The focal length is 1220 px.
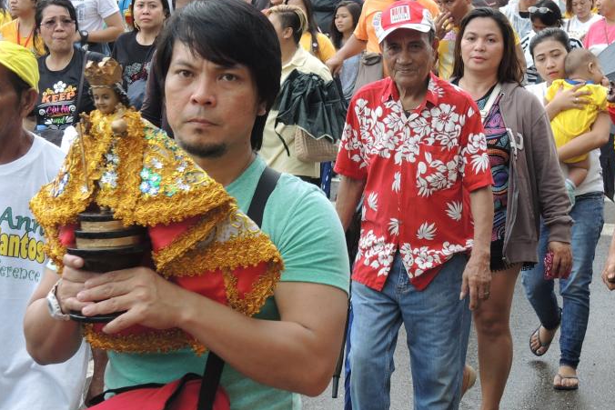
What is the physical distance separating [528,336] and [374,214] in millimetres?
3015

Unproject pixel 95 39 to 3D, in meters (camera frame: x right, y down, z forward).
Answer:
(-1.65, -1.30, 9.57)

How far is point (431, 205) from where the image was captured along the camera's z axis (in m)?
4.69

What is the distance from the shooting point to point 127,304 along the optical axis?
2.01m

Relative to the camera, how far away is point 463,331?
485 cm

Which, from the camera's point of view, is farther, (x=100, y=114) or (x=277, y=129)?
(x=277, y=129)

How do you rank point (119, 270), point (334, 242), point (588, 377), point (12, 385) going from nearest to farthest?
1. point (119, 270)
2. point (334, 242)
3. point (12, 385)
4. point (588, 377)

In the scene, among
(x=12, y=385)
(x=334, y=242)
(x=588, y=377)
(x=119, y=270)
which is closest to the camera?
(x=119, y=270)

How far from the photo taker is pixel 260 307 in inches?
87.6

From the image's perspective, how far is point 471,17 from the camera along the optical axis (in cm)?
534

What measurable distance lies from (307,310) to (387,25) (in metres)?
2.59

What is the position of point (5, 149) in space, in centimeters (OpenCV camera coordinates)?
(-92, -17, 374)

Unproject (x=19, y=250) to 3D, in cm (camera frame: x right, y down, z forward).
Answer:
(-85, 13, 364)

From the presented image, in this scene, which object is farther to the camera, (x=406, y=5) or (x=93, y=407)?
(x=406, y=5)

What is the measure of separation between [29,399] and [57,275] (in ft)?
4.44

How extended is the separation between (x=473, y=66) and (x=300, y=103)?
159 centimetres

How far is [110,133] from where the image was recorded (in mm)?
2115

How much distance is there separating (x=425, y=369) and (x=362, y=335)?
28 centimetres

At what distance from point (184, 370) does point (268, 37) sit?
68 cm

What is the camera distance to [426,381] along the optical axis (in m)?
4.78

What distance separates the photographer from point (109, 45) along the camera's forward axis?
9885 mm

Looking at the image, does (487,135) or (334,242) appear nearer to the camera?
(334,242)

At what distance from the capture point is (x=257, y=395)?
2.44m
